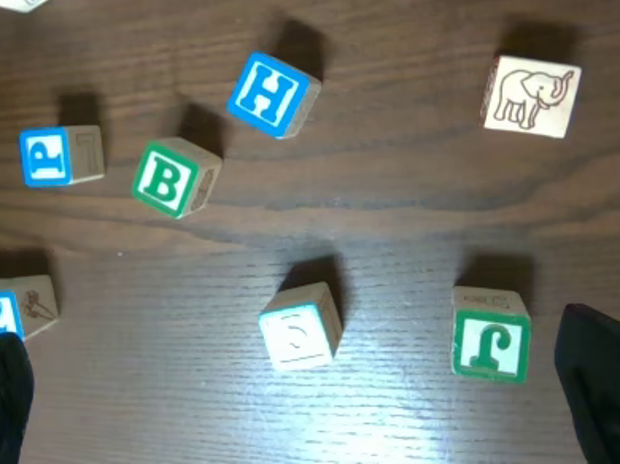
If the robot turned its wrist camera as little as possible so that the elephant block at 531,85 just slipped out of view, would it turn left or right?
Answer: Left.
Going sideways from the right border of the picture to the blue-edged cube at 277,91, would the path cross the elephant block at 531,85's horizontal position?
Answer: Yes.
